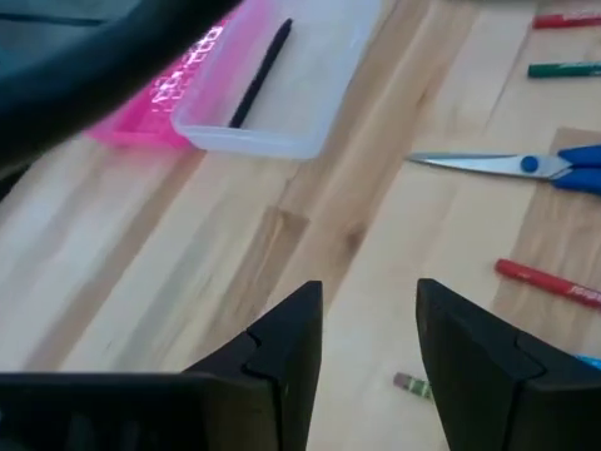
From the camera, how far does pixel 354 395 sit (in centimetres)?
22.1

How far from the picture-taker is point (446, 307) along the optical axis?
0.083m

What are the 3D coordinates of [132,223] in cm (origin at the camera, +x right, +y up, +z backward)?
(-14.4, 0.2, -36.1)

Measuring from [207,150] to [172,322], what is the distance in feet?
0.507

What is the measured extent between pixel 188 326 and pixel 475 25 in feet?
1.054

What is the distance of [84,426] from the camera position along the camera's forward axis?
3.7 centimetres

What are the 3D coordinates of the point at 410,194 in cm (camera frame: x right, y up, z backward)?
(7.4, 2.1, -26.7)

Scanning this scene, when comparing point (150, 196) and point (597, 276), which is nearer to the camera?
point (597, 276)

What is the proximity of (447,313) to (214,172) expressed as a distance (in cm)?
29.8

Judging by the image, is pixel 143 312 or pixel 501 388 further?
pixel 143 312

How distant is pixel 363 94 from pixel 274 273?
0.535ft

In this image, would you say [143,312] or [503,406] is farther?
[143,312]

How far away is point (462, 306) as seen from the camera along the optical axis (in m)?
0.084

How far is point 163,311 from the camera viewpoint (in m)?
0.302

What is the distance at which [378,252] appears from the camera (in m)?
0.257

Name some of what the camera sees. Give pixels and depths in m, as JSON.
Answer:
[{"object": "red crayon", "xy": [589, 297], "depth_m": 0.195}, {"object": "black pen", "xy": [262, 72], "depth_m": 0.376}]

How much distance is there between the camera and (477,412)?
0.068 meters

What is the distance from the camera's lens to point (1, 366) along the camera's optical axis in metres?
0.338
